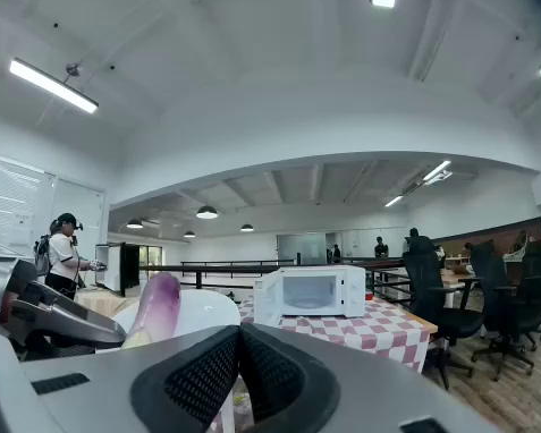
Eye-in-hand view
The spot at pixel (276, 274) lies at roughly 77.1 centimetres from the camera.
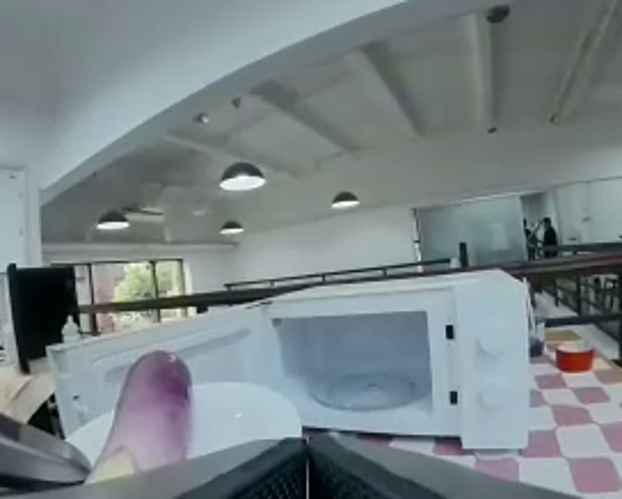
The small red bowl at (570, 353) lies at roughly 66.2 centimetres from the camera.
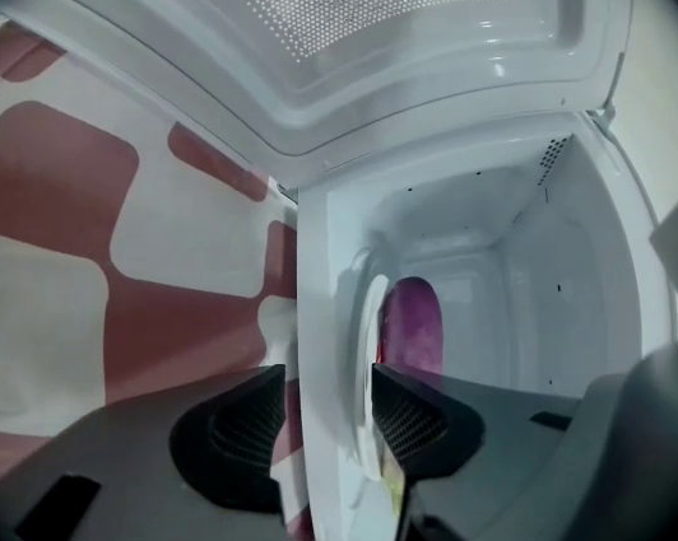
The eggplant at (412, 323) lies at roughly 12.7 centimetres from the camera.
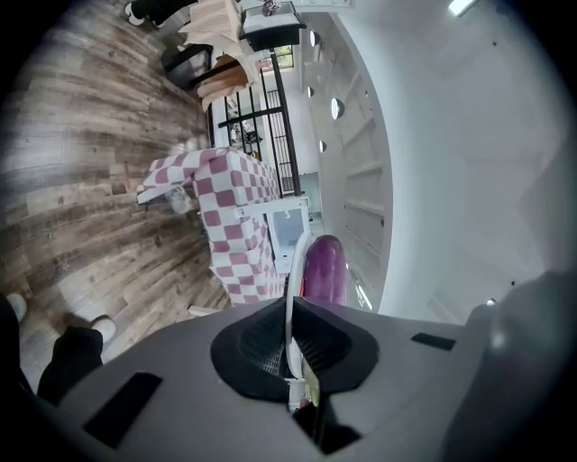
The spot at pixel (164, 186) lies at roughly 47.8 centimetres from the camera.
